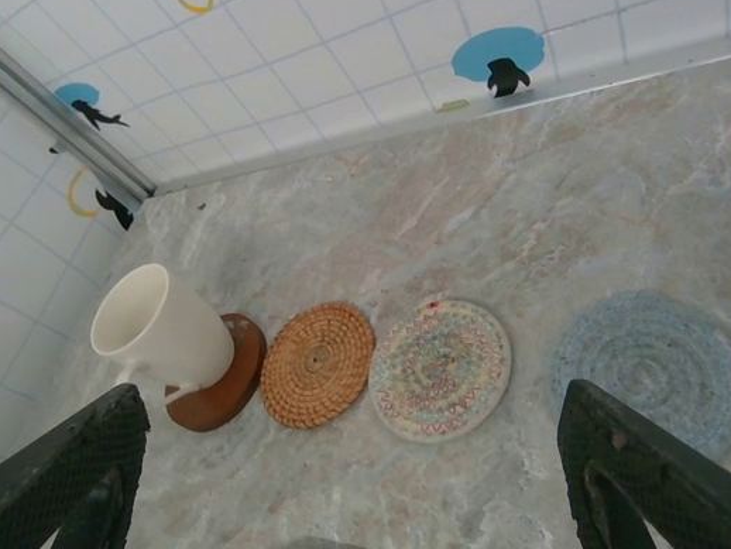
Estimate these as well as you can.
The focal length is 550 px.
Say someone nudges the white cup straight away from the middle of the picture. Would it slide right or left?
Options: left | right
left

To set a cup down as far from the white cup as possible, which side of the image should it go on, left or right?
Options: left | right
right

